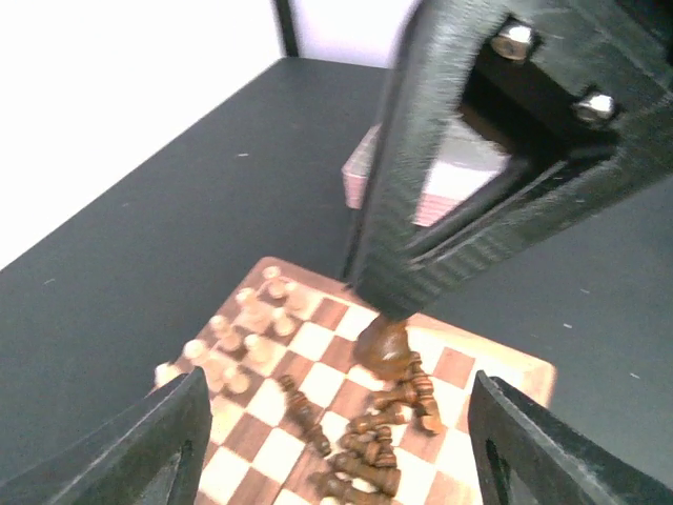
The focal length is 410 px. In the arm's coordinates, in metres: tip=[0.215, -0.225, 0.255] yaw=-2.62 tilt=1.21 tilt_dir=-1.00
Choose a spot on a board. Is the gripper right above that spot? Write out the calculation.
Board: pixel (260, 463)
Spot straight below the gripper: below the picture
Offset right in the picture ≈ -0.088 m
Offset up in the picture ≈ 0.054 m
Picture right, in the arm's axes = (cos(yaw), sin(yaw)) = (cos(-2.62), sin(-2.62)) = (-0.867, -0.498)
Picture up, in the arm's axes = (-sin(yaw), cos(yaw)) = (0.498, -0.867)
Move = offset right * picture right + offset up * picture up = -0.088 * (-0.867, -0.498) + 0.054 * (0.498, -0.867) = (0.103, -0.003) m
Goal = tip + move = (0.215, -0.225) + (0.103, -0.003) = (0.318, -0.228) m
Distance to move = sqrt(0.103^2 + (-0.003)^2) = 0.103 m
Lined up (within 0.02 m)? 0.103 >= 0.02, so no
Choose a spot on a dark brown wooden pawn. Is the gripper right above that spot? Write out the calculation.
Dark brown wooden pawn: pixel (298, 404)
Spot straight below the gripper: below the picture
Offset right in the picture ≈ -0.061 m
Offset up in the picture ≈ 0.094 m
Picture right, in the arm's axes = (cos(yaw), sin(yaw)) = (cos(-2.62), sin(-2.62)) = (-0.867, -0.498)
Picture up, in the arm's axes = (-sin(yaw), cos(yaw)) = (0.498, -0.867)
Move = offset right * picture right + offset up * picture up = -0.061 * (-0.867, -0.498) + 0.094 * (0.498, -0.867) = (0.100, -0.051) m
Goal = tip + move = (0.215, -0.225) + (0.100, -0.051) = (0.315, -0.276) m
Distance to move = sqrt(0.100^2 + (-0.051)^2) = 0.112 m
Lined up (within 0.02 m)? 0.112 >= 0.02, so no
